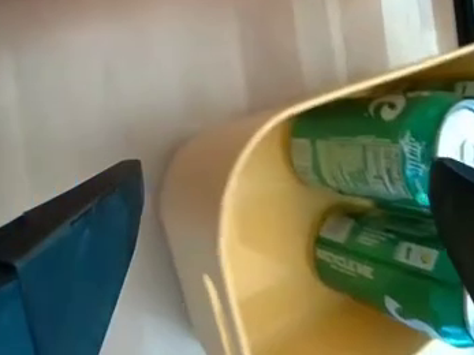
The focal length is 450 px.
How close are the fingertips to the yellow bin near (x=250, y=206), distance-wise, in centimeters?
About 19.6 centimetres

